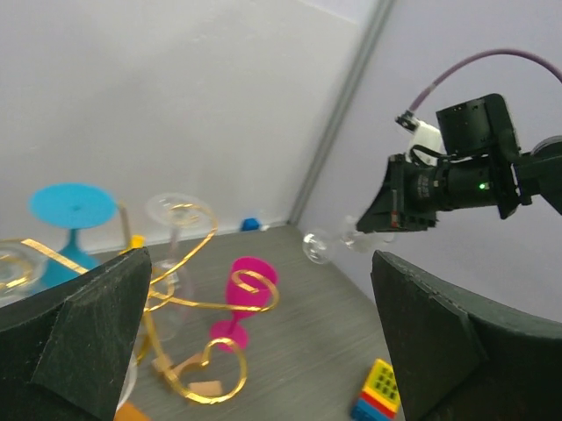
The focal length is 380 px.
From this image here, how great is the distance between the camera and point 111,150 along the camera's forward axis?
2.315 ft

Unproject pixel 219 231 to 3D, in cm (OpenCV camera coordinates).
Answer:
(-16.7, 5.6, 102.4)

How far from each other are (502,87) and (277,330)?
0.657 metres

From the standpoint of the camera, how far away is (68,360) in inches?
3.38

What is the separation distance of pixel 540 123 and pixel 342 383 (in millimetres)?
607

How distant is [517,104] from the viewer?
0.736m

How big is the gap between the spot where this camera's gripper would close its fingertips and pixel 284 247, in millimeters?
889

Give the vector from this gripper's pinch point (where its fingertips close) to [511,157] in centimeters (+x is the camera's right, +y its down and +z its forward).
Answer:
(24.5, -7.3, 24.5)

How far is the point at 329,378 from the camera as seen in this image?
2.353 feet

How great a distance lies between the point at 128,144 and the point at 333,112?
1.803 ft

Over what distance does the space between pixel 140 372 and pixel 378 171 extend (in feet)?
2.300

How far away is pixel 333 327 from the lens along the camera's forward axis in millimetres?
840

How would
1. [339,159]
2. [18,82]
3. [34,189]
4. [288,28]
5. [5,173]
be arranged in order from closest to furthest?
1. [18,82]
2. [5,173]
3. [34,189]
4. [288,28]
5. [339,159]

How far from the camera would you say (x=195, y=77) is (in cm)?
72.5

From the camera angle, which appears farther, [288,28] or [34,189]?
[288,28]

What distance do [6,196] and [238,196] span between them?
0.511m

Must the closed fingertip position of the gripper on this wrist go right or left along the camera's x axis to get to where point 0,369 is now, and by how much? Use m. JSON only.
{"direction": "left", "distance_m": 0.040}

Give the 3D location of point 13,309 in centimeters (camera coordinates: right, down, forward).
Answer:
(-6.4, 2.4, 8.7)

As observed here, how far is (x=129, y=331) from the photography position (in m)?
0.125

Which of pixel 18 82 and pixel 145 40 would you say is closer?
pixel 18 82

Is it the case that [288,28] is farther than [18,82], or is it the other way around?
[288,28]

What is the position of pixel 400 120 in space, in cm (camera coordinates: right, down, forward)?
(16.2, -12.2, 51.9)

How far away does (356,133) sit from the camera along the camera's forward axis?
1009 mm

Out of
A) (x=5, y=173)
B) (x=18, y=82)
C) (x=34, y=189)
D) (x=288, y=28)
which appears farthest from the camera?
(x=288, y=28)

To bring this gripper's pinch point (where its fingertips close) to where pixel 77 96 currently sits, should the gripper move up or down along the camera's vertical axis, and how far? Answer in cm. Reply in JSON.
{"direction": "up", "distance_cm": 20.9}

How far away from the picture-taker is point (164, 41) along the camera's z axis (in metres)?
0.651

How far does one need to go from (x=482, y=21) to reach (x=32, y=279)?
34.55 inches
